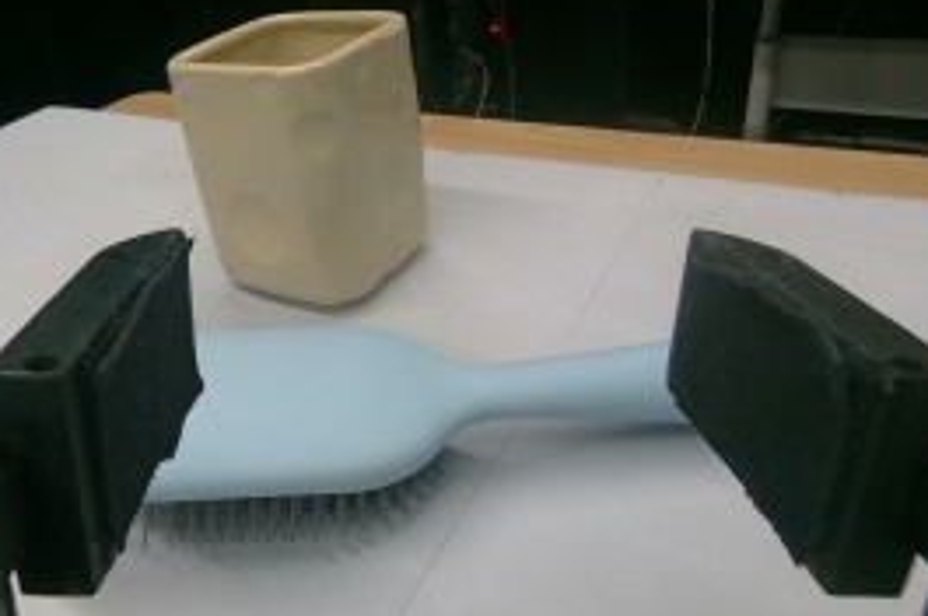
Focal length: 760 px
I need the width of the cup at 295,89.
Close to 9.1 cm.

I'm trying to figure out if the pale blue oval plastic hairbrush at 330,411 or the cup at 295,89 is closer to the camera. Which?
Closer: the pale blue oval plastic hairbrush

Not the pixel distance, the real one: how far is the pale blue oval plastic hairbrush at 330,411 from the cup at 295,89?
Roughly 11.9 cm.

